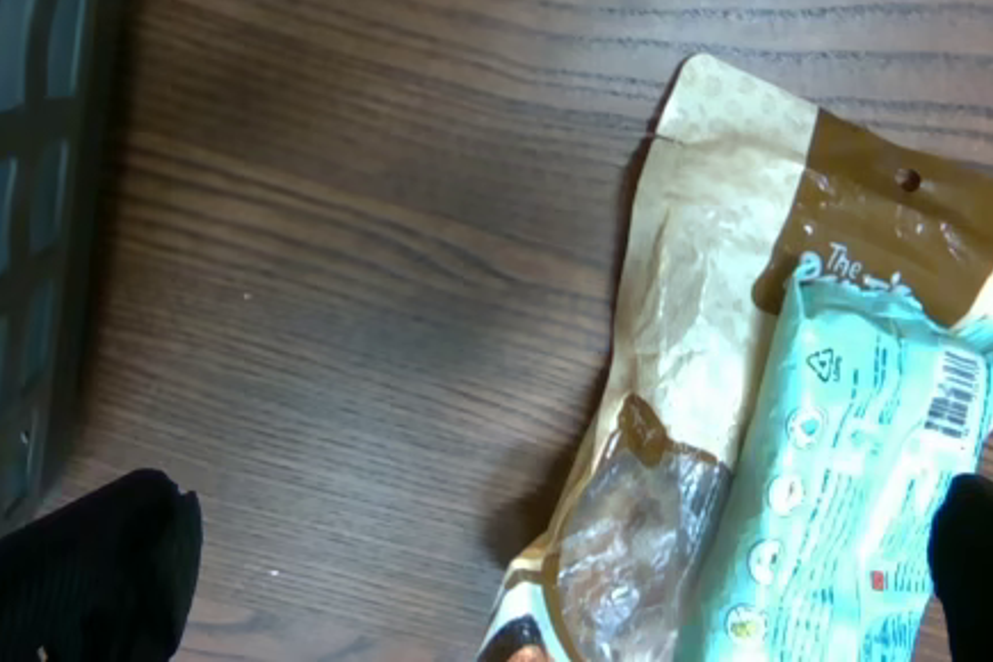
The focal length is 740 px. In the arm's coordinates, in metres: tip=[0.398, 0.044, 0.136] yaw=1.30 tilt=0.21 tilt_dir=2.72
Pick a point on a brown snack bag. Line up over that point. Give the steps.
Brown snack bag: at (777, 190)
Where the gripper would land: (524, 246)
Gap right in the image ≈ 0.073 m
Gap up in the image ≈ 0.021 m
Image right, in the arm's axes = (cos(yaw), sin(yaw)) = (cos(1.30), sin(1.30)) = (0.267, 0.964)
Image up, in the arm's axes = (-sin(yaw), cos(yaw)) = (-0.964, 0.267)
Move = gap right × image right + gap up × image up = 0.073 × (0.267, 0.964) + 0.021 × (-0.964, 0.267) = (-0.001, 0.076) m
Target = tip + move = (0.398, 0.044) + (-0.001, 0.076) = (0.397, 0.120) m
Length of the move = √((-0.001)² + 0.076²) = 0.076 m
Already lined up (within 0.02 m)? 0.076 ≥ 0.02, so no
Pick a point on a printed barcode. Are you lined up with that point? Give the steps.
Printed barcode: at (959, 375)
Where the gripper would land: (524, 246)
Gap right in the image ≈ 0.127 m
Gap up in the image ≈ -0.030 m
Image right, in the arm's axes = (cos(yaw), sin(yaw)) = (cos(1.30), sin(1.30)) = (0.267, 0.964)
Image up, in the arm's axes = (-sin(yaw), cos(yaw)) = (-0.964, 0.267)
Move = gap right × image right + gap up × image up = 0.127 × (0.267, 0.964) + (-0.030) × (-0.964, 0.267) = (0.063, 0.114) m
Target = tip + move = (0.398, 0.044) + (0.063, 0.114) = (0.461, 0.158) m
Length of the move = √(0.063² + 0.114²) = 0.130 m
Lined up (within 0.02 m)? 0.130 ≥ 0.02, so no
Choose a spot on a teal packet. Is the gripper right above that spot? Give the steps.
Teal packet: at (884, 384)
Where the gripper would land: (524, 246)
Gap right in the image ≈ 0.100 m
Gap up in the image ≈ -0.029 m
Image right, in the arm's axes = (cos(yaw), sin(yaw)) = (cos(1.30), sin(1.30)) = (0.267, 0.964)
Image up, in the arm's axes = (-sin(yaw), cos(yaw)) = (-0.964, 0.267)
Move = gap right × image right + gap up × image up = 0.100 × (0.267, 0.964) + (-0.029) × (-0.964, 0.267) = (0.055, 0.089) m
Target = tip + move = (0.398, 0.044) + (0.055, 0.089) = (0.453, 0.133) m
Length of the move = √(0.055² + 0.089²) = 0.105 m
Lined up (within 0.02 m)? 0.105 ≥ 0.02, so no
